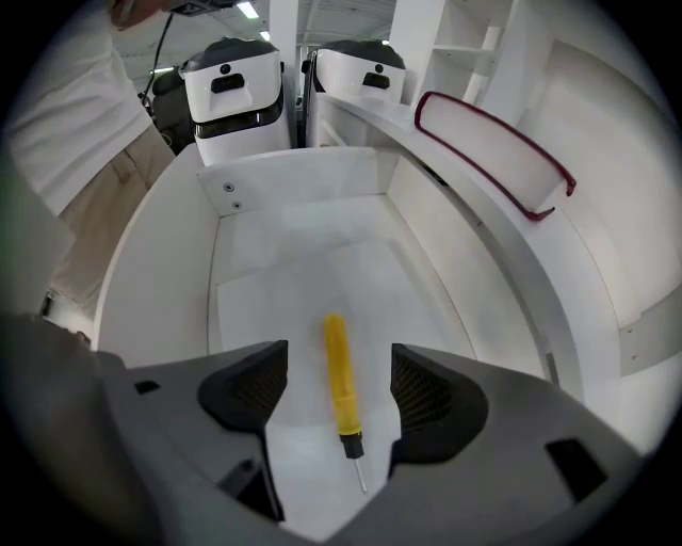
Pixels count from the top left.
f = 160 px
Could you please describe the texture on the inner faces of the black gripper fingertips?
The inner faces of the black fingertips have a fine, grid-like texture.
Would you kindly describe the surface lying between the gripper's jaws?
It is a smooth white surface at the bottom of an open, white-walled compartment.
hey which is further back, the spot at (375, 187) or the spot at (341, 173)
spot at (375, 187)
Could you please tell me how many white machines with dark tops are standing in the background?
There are two white machines with dark tops in the background.
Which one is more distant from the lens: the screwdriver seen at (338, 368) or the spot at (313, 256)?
spot at (313, 256)
